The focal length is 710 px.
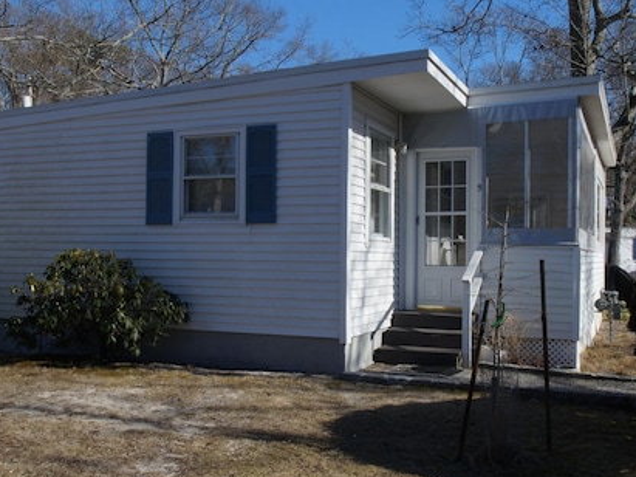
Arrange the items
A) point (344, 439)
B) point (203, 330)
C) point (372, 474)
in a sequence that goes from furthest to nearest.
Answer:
point (203, 330)
point (344, 439)
point (372, 474)

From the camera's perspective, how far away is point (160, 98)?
28.8ft

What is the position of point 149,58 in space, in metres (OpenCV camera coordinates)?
(-5.76, -6.19, 24.46)

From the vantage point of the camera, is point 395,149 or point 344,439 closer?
point 344,439

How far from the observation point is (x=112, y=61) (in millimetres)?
22467

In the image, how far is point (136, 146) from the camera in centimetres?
899

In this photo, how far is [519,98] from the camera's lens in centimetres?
828

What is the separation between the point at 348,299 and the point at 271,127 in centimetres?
216

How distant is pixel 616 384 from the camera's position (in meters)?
7.12

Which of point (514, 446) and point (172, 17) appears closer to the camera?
point (514, 446)

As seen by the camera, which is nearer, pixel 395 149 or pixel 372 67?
pixel 372 67

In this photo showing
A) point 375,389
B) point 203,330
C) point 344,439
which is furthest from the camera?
point 203,330

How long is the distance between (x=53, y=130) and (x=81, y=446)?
18.5 ft

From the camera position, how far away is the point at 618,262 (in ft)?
68.2

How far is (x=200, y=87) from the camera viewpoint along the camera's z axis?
8483 mm

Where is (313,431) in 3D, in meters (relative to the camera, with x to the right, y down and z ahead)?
(-0.03, 1.49, 5.57)

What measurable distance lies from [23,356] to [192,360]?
7.46ft

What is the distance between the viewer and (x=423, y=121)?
910cm

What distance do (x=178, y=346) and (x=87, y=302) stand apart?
1271 mm

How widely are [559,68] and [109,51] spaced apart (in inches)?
529

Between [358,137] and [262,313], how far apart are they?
2303mm

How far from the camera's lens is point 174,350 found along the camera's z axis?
892 cm

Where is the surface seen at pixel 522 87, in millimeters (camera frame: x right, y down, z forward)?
(2429, -1794, 8202)
